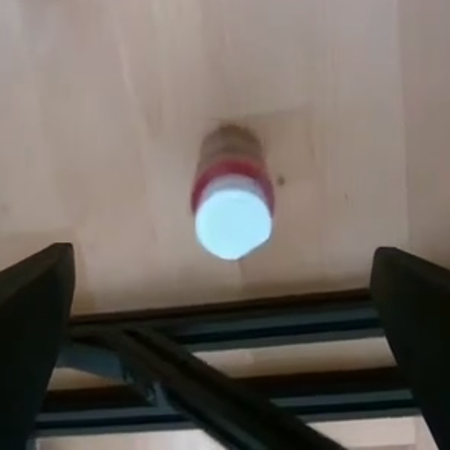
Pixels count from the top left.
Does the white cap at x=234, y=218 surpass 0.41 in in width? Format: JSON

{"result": true}

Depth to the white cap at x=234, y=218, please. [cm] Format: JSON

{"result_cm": 17.3}

